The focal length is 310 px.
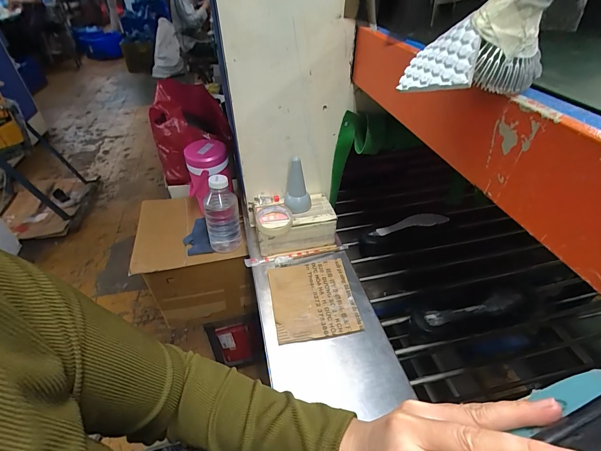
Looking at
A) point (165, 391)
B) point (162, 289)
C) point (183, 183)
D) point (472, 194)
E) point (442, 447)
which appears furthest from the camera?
point (183, 183)

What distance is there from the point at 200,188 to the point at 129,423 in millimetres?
745

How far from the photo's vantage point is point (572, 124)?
248mm

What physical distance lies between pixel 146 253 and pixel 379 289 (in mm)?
696

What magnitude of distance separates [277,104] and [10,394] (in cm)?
62.3

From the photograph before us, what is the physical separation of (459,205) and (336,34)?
67.7 cm

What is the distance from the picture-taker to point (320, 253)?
2.606 ft

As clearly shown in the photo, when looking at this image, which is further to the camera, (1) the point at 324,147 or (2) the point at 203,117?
(2) the point at 203,117

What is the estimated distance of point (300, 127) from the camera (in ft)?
2.35

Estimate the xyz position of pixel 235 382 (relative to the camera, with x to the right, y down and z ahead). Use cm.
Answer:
(-6.6, 15.8, 31.2)

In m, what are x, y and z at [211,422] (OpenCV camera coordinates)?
(-0.081, 0.178, 0.282)

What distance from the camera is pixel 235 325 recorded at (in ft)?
3.89

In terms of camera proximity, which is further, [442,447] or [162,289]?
[162,289]

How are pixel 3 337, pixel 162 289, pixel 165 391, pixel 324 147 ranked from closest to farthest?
pixel 3 337, pixel 165 391, pixel 324 147, pixel 162 289

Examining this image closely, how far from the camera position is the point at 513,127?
30.0 centimetres

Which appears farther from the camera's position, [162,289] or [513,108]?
[162,289]

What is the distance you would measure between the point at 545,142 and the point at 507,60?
81 mm

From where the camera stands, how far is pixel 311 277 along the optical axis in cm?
72.4

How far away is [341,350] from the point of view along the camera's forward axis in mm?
594

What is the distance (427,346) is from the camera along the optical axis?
654mm

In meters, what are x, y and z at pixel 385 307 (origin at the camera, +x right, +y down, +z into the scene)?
(0.231, 0.223, 0.849)

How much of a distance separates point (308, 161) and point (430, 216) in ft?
1.23

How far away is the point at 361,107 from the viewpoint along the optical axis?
28.03 inches
